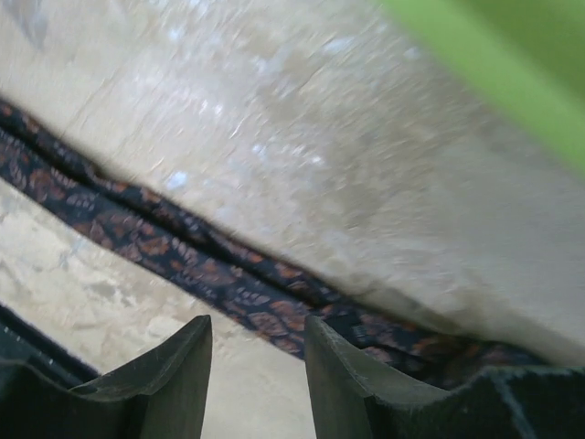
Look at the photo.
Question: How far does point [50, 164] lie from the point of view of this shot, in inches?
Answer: 8.5 inches

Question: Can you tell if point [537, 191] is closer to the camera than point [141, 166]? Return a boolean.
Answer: True

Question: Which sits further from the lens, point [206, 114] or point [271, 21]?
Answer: Point [206, 114]

